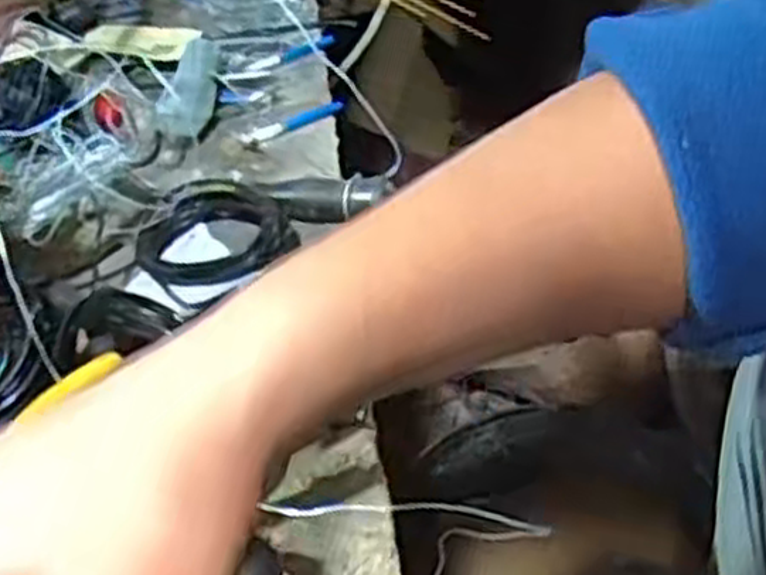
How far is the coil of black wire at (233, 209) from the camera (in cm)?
51.8
